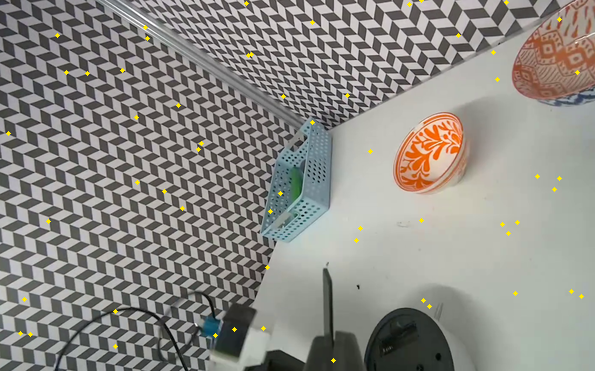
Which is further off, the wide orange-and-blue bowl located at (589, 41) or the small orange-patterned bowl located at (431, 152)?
The small orange-patterned bowl.

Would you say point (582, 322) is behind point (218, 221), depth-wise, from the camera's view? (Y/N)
N.

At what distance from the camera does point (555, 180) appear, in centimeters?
About 27 cm.

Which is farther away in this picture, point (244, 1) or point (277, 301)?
Point (277, 301), it's more distant.

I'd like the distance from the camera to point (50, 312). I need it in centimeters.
Depth: 63 cm.

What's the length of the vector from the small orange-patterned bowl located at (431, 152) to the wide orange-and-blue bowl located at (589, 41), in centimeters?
Roughly 19 cm.

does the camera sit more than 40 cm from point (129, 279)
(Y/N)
Y.

